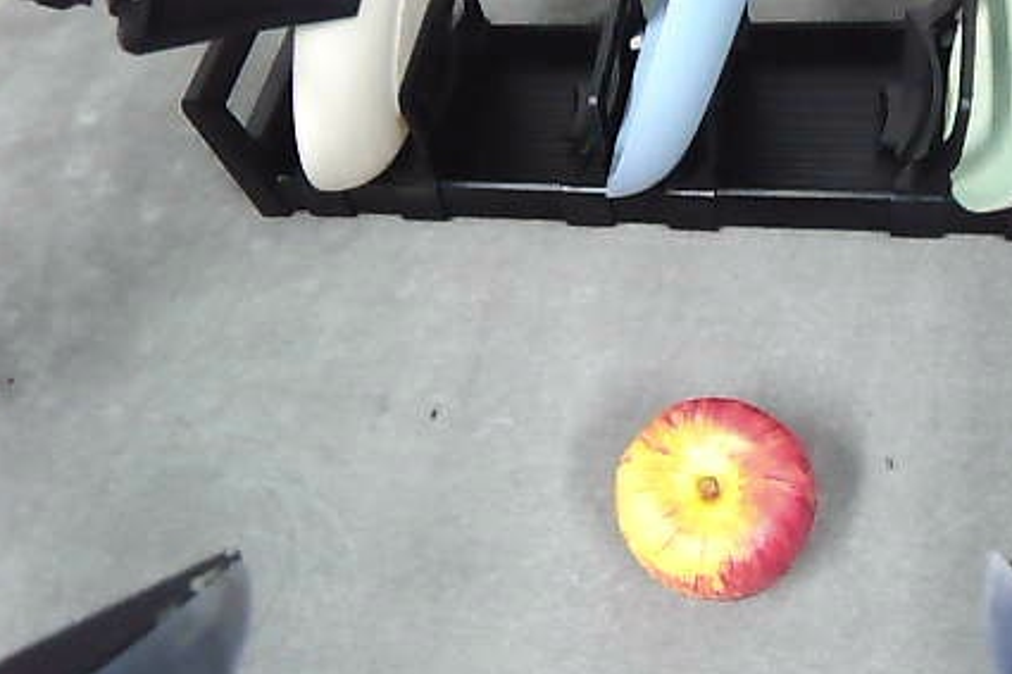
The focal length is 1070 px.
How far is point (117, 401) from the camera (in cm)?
50.0
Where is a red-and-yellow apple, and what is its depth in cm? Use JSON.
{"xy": [715, 491], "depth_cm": 36.9}
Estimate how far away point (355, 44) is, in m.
0.40
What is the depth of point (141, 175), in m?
0.57
